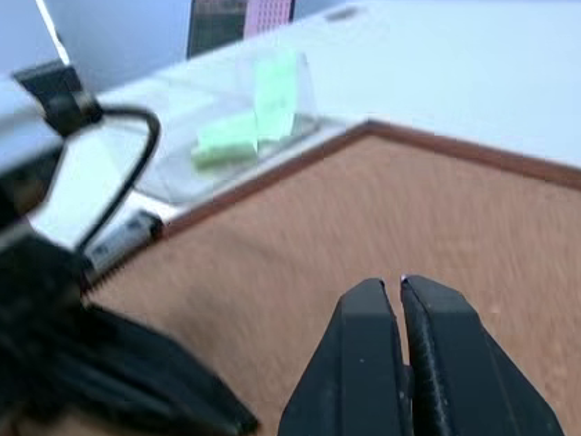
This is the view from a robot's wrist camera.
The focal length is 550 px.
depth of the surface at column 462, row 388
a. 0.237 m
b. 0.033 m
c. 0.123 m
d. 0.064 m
d. 0.064 m
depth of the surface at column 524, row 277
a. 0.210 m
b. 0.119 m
a. 0.210 m
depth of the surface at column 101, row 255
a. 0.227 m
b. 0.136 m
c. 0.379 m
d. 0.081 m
a. 0.227 m
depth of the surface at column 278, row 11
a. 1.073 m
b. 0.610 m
a. 1.073 m
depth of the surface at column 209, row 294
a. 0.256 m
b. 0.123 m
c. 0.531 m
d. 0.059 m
a. 0.256 m
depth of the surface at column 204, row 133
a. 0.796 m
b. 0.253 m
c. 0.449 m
c. 0.449 m
